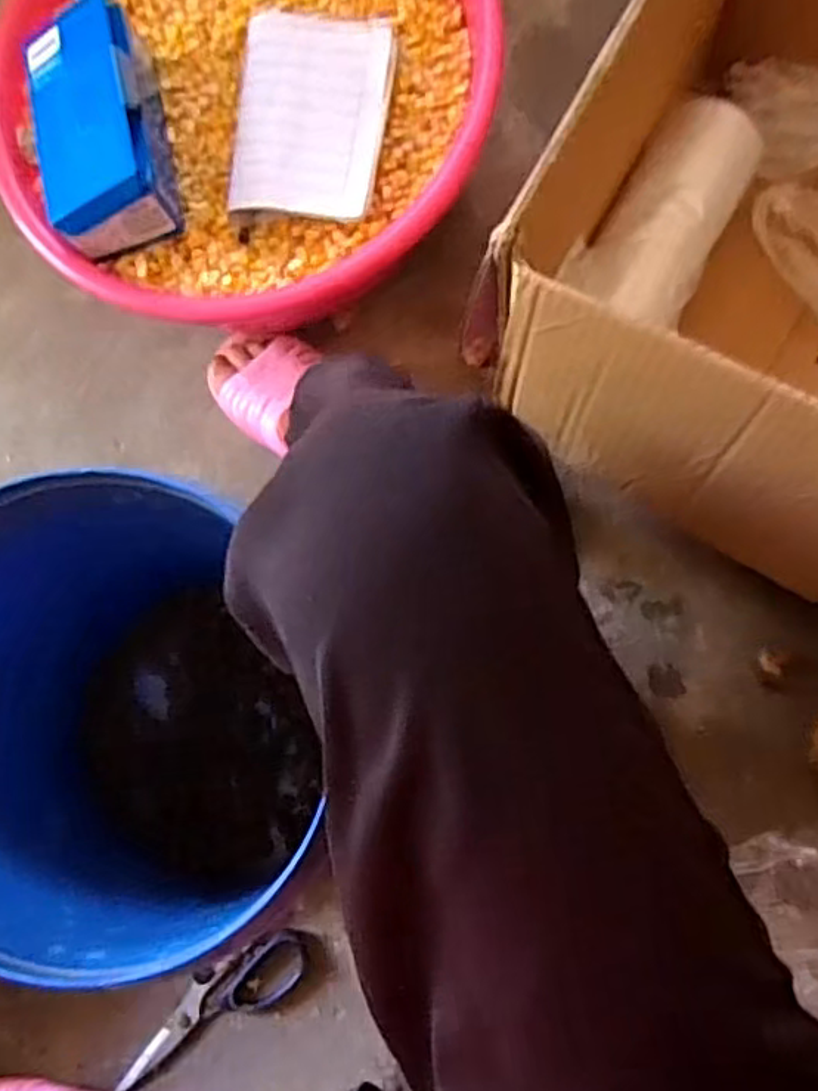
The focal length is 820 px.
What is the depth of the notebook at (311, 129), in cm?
57.4
